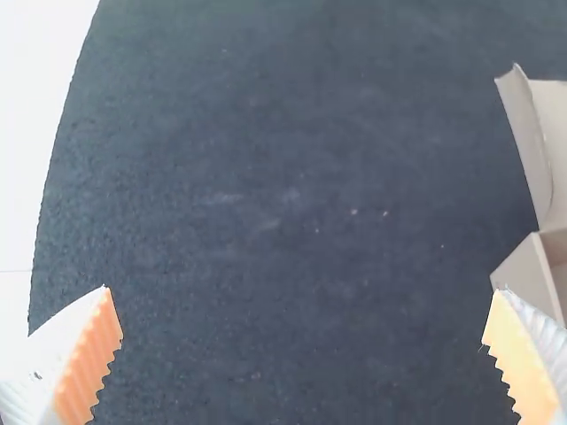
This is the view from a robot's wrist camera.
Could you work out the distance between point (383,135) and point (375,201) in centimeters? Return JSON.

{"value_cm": 7.3}

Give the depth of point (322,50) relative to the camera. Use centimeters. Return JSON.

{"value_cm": 49.5}

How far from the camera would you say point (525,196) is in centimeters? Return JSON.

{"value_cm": 42.0}

